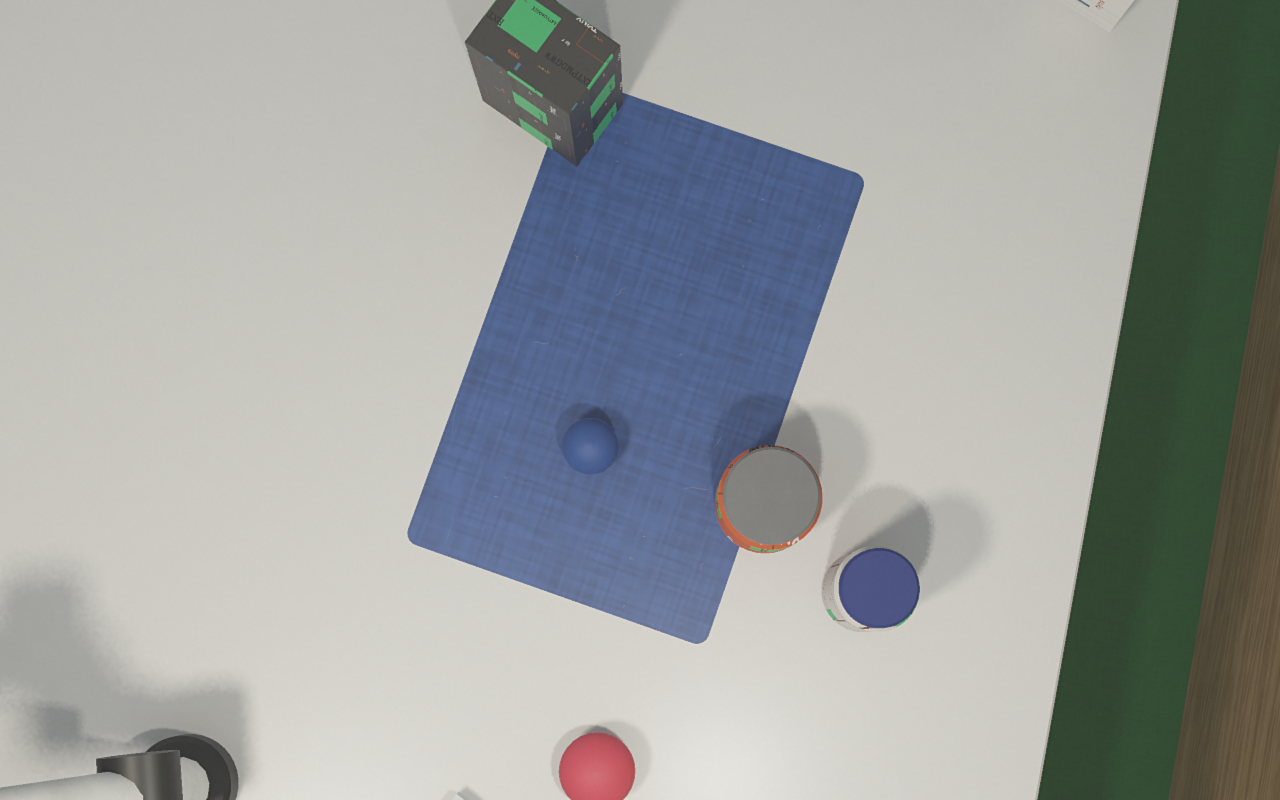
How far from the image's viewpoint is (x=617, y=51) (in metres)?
1.414

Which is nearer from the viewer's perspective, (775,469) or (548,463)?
(775,469)

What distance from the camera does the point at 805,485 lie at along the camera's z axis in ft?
4.710

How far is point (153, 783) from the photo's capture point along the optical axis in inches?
52.72

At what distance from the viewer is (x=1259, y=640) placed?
193.6cm

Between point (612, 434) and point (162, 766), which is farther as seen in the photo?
point (612, 434)

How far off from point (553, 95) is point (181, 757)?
554 mm

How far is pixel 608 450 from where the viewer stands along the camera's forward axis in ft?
4.915

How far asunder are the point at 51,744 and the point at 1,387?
0.902ft

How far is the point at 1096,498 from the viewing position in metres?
2.179

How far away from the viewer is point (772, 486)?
1.436 m

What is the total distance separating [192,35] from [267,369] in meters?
0.272

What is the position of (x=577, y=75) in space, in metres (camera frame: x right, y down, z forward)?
(-0.044, -0.227, 1.405)

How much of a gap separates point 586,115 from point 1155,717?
3.481ft

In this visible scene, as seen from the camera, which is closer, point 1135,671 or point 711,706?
point 711,706

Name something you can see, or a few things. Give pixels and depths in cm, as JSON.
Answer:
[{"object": "jar", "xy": [871, 589], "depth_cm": 139.5}]

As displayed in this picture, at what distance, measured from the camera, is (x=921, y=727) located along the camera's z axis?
1.511 metres

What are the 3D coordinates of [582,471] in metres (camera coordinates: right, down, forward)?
(-0.043, 0.054, 1.505)
